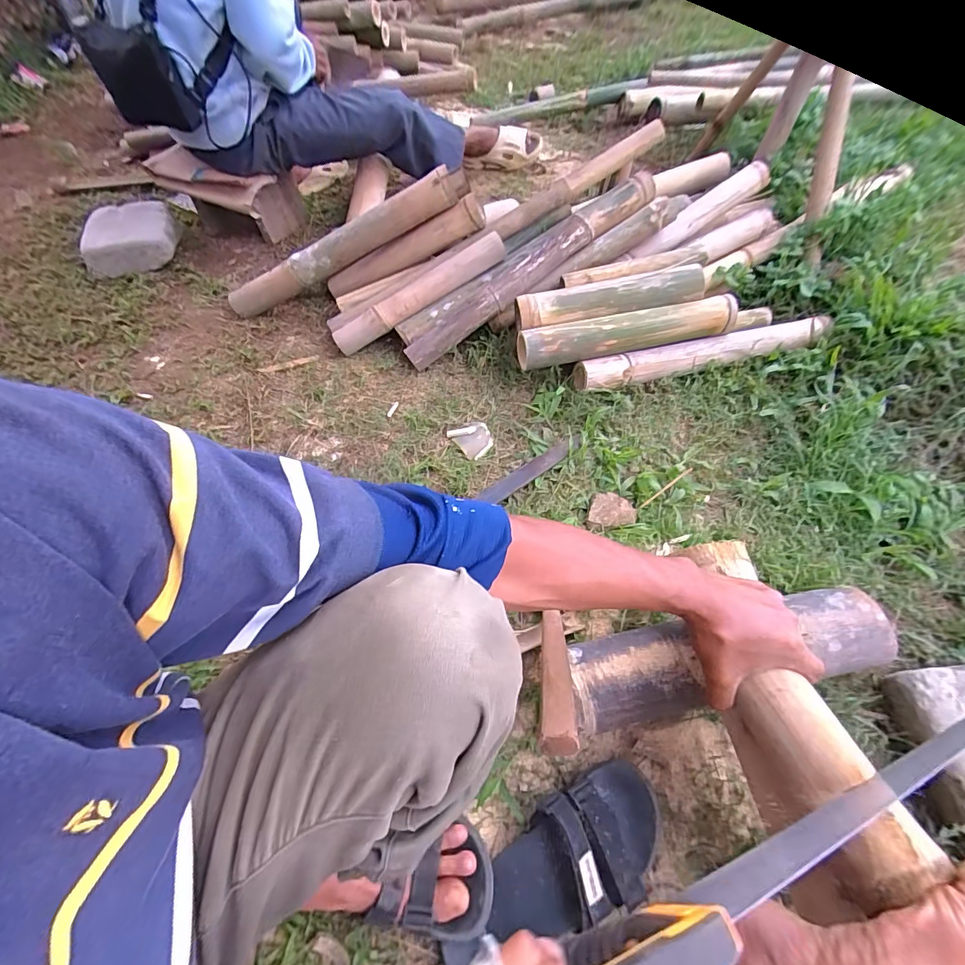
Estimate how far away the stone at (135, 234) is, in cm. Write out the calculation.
Edges: (80, 239), (179, 239)
Physical span ≈ 26.9 cm
Span in the image = 179 − 80 = 99 px
Focal length ≈ 430 px
Depth = focal length × physical span ÷ span in the image = 430 × 26.9 ÷ 99 = 116.8 cm
